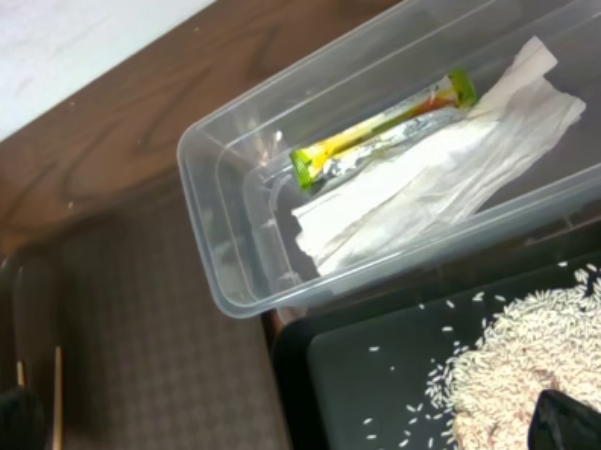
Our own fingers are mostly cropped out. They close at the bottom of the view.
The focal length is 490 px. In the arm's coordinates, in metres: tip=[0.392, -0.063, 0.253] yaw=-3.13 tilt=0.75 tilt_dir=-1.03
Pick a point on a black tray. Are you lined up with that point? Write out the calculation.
Black tray: at (361, 391)
Spot straight below the gripper: (451, 378)
Error right in the picture ≈ -0.061 m
Error up in the picture ≈ -0.010 m
Picture right, in the arm's axes = (cos(yaw), sin(yaw)) = (cos(-3.13), sin(-3.13)) = (-1.000, -0.012)
Picture up, in the arm's axes = (-sin(yaw), cos(yaw)) = (0.012, -1.000)
Move = error right × picture right + error up × picture up = -0.061 × (-1.000, -0.012) + (-0.010) × (0.012, -1.000) = (0.061, 0.011) m
New position = tip + move = (0.392, -0.063) + (0.061, 0.011) = (0.453, -0.052) m
Length of the move = √(0.061² + 0.011²) = 0.062 m
Lined up (within 0.02 m)? 0.062 ≥ 0.02, so no
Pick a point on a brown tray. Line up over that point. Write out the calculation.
Brown tray: at (164, 361)
Spot straight below the gripper: (451, 378)
Error right in the picture ≈ -0.231 m
Error up in the picture ≈ 0.009 m
Picture right, in the arm's axes = (cos(yaw), sin(yaw)) = (cos(-3.13), sin(-3.13)) = (-1.000, -0.012)
Picture up, in the arm's axes = (-sin(yaw), cos(yaw)) = (0.012, -1.000)
Move = error right × picture right + error up × picture up = -0.231 × (-1.000, -0.012) + 0.009 × (0.012, -1.000) = (0.231, -0.006) m
New position = tip + move = (0.392, -0.063) + (0.231, -0.006) = (0.623, -0.069) m
Length of the move = √(0.231² + (-0.006)²) = 0.231 m
Already lined up (within 0.02 m)? 0.231 ≥ 0.02, so no
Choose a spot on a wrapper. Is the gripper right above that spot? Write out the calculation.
Wrapper: at (384, 123)
Spot straight below the gripper: (451, 378)
Error right in the picture ≈ -0.029 m
Error up in the picture ≈ 0.172 m
Picture right, in the arm's axes = (cos(yaw), sin(yaw)) = (cos(-3.13), sin(-3.13)) = (-1.000, -0.012)
Picture up, in the arm's axes = (-sin(yaw), cos(yaw)) = (0.012, -1.000)
Move = error right × picture right + error up × picture up = -0.029 × (-1.000, -0.012) + 0.172 × (0.012, -1.000) = (0.031, -0.172) m
New position = tip + move = (0.392, -0.063) + (0.031, -0.172) = (0.423, -0.235) m
Length of the move = √(0.031² + (-0.172)²) = 0.175 m
Lined up (within 0.02 m)? 0.175 ≥ 0.02, so no
